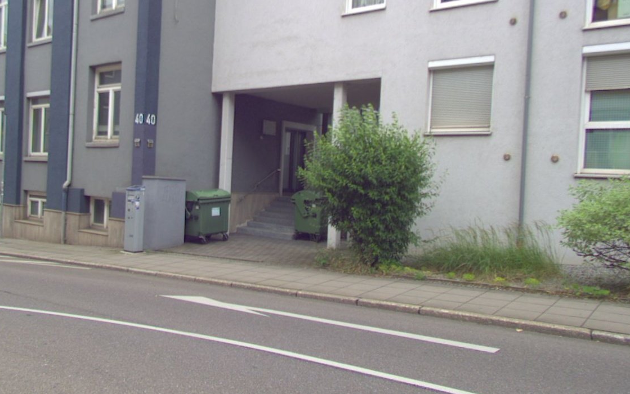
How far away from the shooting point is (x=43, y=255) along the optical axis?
1402 cm

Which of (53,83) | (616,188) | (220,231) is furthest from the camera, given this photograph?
(53,83)

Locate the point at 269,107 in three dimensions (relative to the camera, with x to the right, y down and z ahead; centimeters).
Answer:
(-160, -300, 1923)

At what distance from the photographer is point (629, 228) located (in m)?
8.86

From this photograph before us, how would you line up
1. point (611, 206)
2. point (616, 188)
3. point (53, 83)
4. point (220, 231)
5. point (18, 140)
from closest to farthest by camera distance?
point (611, 206), point (616, 188), point (220, 231), point (53, 83), point (18, 140)

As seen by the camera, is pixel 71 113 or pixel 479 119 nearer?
pixel 479 119

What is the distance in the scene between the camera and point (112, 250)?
1486 centimetres

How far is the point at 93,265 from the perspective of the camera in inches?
482

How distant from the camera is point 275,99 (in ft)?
62.5

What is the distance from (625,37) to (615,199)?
3.70 m

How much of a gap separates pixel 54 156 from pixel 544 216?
13.6 metres

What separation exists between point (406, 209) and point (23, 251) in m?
10.9

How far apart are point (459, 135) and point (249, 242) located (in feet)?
21.0

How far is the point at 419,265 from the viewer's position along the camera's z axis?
37.2ft

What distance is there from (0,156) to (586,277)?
60.7 ft

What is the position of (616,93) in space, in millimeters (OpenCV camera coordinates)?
(5537, -1892, 11450)

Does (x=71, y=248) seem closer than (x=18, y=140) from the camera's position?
Yes

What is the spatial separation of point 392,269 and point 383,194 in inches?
57.1

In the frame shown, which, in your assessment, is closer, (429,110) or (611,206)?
(611,206)

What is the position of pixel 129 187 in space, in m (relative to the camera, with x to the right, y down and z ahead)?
(-5.11, -0.25, 14.92)

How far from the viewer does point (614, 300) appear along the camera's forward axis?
8834 mm

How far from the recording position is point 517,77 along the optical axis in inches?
478

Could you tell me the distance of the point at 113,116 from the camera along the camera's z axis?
622 inches
